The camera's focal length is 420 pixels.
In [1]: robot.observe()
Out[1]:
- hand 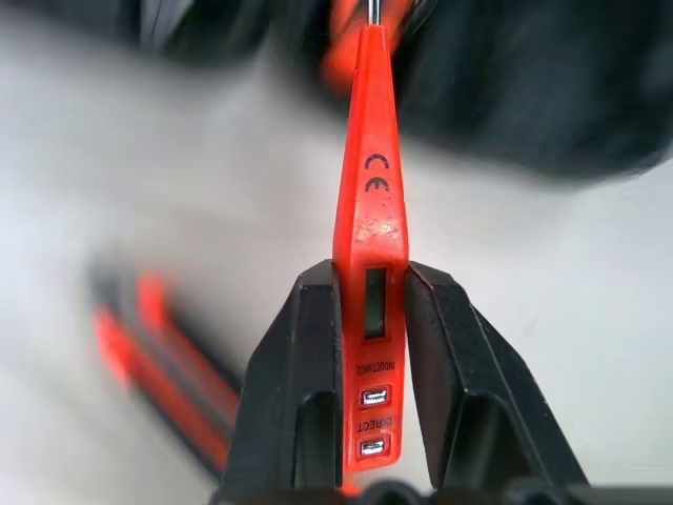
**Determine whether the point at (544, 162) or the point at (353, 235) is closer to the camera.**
The point at (353, 235).

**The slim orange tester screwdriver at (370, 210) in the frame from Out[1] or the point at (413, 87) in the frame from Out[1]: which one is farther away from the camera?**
The point at (413, 87) in the frame from Out[1].

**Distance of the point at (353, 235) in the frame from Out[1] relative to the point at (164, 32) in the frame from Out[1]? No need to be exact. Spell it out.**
One hundred one millimetres.

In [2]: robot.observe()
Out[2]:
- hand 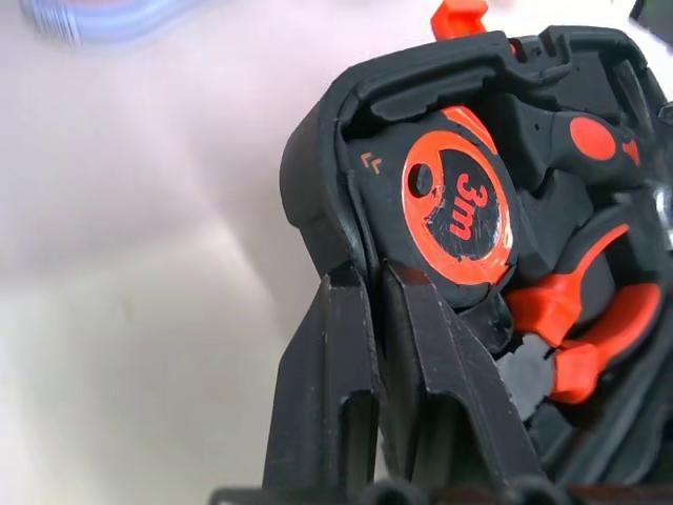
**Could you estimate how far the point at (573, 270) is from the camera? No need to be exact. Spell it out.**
One hundred forty-five millimetres.

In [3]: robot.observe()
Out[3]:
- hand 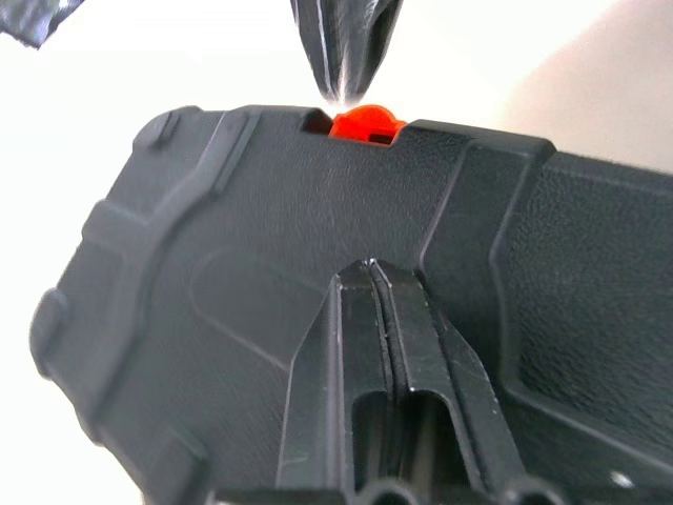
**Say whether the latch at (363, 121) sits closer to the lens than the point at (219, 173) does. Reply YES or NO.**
YES.

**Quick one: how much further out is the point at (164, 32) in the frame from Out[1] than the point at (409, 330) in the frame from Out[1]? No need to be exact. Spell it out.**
Forty-four millimetres.

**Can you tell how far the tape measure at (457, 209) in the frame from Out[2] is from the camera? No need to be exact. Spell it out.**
One hundred twenty-one millimetres.

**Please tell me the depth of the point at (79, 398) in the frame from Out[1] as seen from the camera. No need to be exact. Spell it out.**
One hundred forty-four millimetres.

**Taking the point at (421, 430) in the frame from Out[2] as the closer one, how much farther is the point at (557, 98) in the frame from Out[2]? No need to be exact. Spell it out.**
Ninety-four millimetres.

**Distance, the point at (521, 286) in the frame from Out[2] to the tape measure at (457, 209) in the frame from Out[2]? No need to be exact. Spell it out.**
Forty-three millimetres.

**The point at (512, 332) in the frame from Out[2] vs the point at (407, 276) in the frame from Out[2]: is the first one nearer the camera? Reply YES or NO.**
NO.

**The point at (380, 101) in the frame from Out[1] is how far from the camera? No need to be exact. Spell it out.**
Ninety-two millimetres.

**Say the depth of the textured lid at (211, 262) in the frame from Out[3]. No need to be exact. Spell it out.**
One hundred thirty-seven millimetres.

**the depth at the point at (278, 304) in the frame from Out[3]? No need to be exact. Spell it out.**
One hundred seventeen millimetres.

